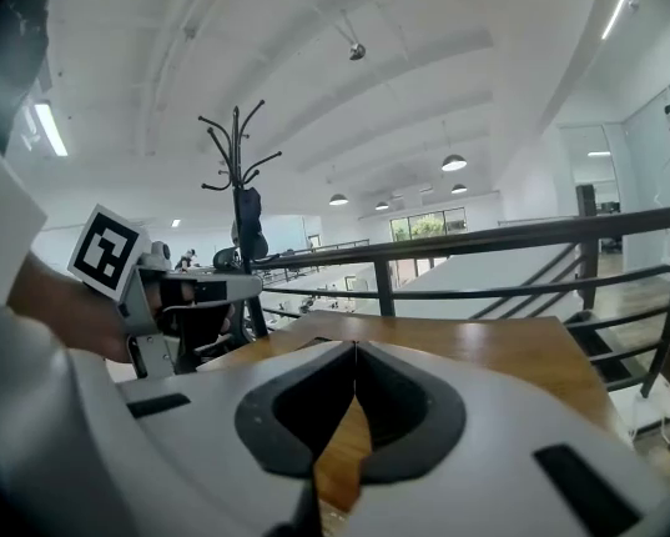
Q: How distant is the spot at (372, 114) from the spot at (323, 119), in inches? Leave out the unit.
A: 42.1
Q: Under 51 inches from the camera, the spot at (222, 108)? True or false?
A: False
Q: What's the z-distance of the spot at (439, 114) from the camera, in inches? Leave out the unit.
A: 119.0
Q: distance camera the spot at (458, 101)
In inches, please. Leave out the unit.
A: 100.4
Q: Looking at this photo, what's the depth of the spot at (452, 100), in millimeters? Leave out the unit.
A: 2553
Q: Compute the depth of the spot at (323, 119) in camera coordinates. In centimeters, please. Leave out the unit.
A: 333.5
